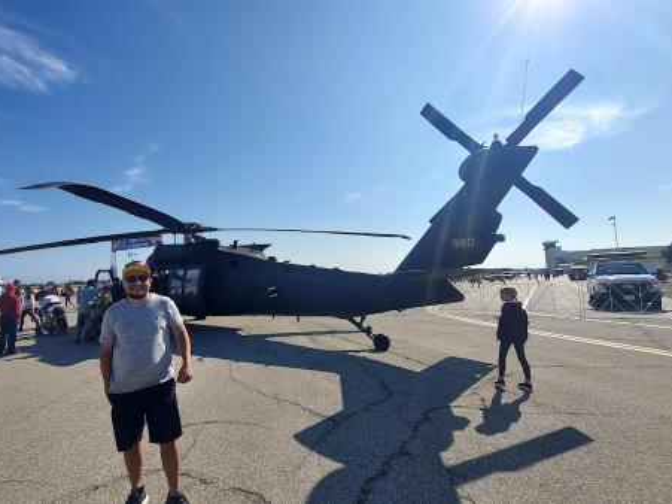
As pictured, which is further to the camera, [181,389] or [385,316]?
[385,316]

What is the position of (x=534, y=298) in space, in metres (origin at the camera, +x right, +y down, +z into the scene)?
(12.57, 3.02, 30.20)

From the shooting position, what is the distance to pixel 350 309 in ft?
36.9

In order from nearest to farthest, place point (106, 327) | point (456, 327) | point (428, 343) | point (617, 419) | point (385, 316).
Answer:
point (106, 327), point (617, 419), point (428, 343), point (456, 327), point (385, 316)

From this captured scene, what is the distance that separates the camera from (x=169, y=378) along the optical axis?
11.9 ft

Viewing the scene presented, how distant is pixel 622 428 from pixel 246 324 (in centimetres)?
1363

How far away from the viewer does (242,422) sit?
5.53 m

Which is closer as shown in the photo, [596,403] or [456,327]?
[596,403]

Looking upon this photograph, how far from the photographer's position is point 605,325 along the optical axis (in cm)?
1544

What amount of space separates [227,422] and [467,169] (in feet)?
22.7

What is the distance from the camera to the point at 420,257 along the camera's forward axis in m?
10.5

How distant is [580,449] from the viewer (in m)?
4.87

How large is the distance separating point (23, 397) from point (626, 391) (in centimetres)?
918

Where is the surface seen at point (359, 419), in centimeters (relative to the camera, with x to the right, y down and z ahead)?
(29, 212, 575)

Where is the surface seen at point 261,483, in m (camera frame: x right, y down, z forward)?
(-0.67, 2.05, 3.95)

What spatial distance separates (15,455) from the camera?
4.44 m

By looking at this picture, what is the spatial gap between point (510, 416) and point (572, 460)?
137 cm

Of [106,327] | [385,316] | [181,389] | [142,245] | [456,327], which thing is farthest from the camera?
[142,245]

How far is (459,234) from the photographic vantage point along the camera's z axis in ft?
32.7

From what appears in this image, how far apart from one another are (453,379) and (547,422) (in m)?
2.36

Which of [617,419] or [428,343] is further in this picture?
[428,343]

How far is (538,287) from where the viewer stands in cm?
4663

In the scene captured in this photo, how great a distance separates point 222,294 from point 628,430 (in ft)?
34.6
